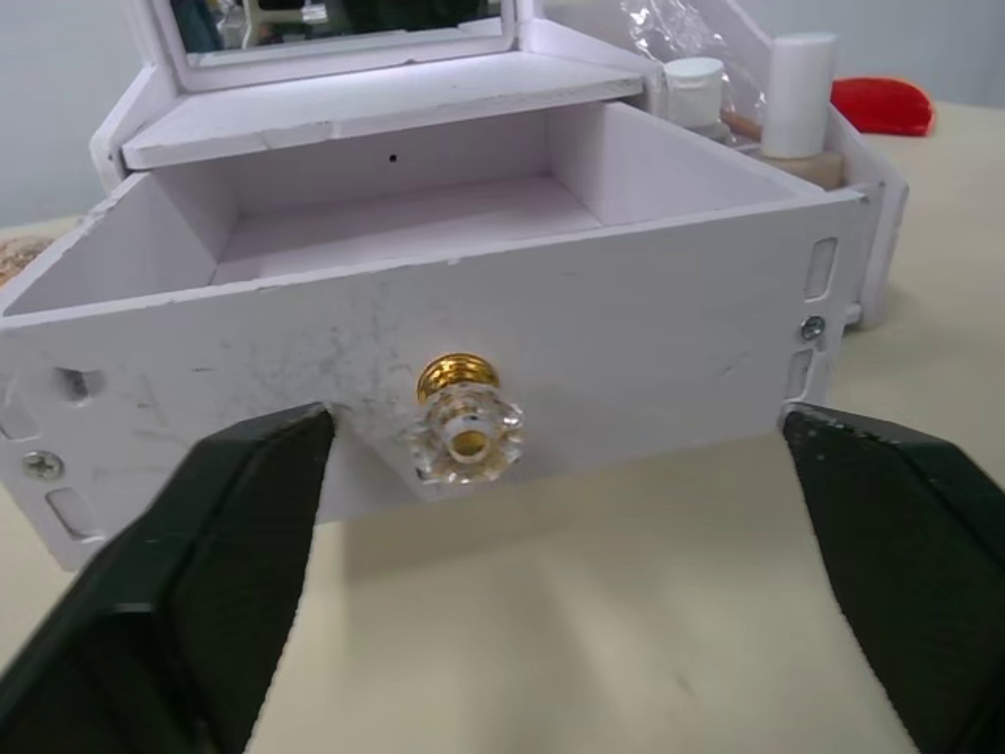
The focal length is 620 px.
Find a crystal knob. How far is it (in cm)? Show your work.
Pixel: (465, 439)
Edges: (466, 355), (466, 483)
Size in pixels = 483 − 355 = 128 px
Physical size ≈ 2.2 cm
Distance = focal length × physical size ÷ size in pixels = 620 × 2.2 ÷ 128 = 10.7 cm
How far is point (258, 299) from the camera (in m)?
0.10
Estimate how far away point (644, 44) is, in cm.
36.5
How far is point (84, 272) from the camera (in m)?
0.12
